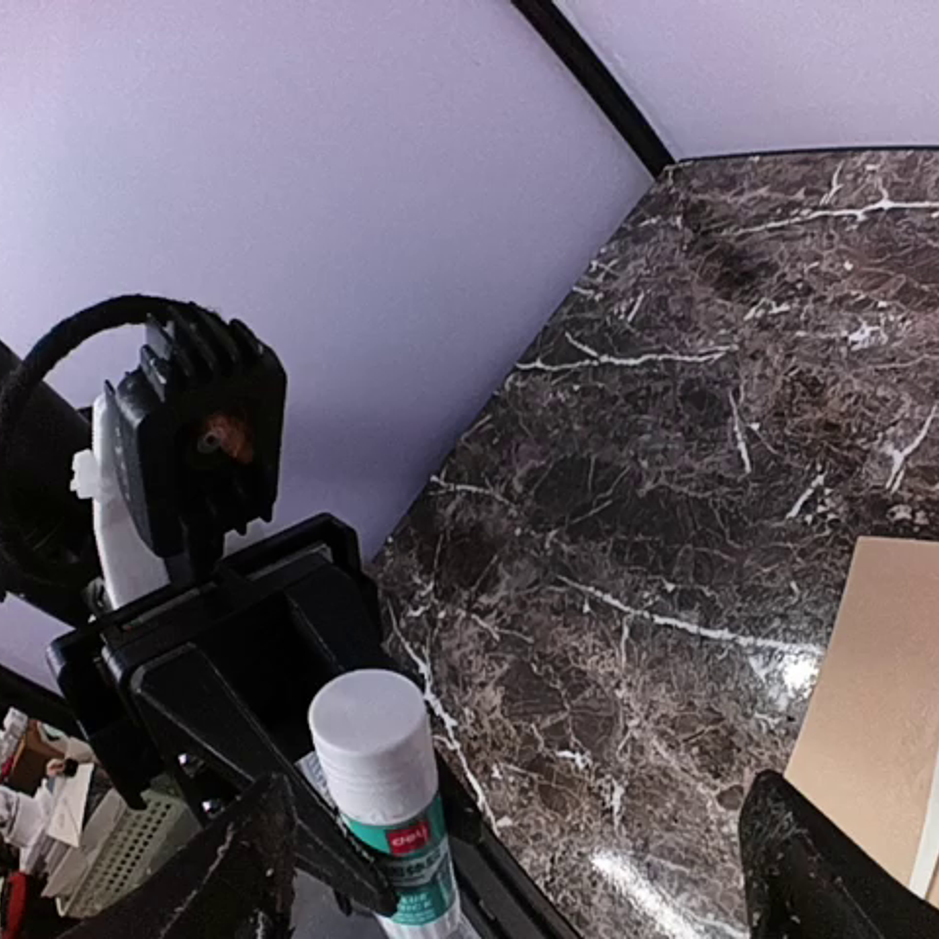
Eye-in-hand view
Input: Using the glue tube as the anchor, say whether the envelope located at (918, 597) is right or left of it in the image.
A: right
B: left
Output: A
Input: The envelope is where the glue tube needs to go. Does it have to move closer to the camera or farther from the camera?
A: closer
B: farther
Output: B
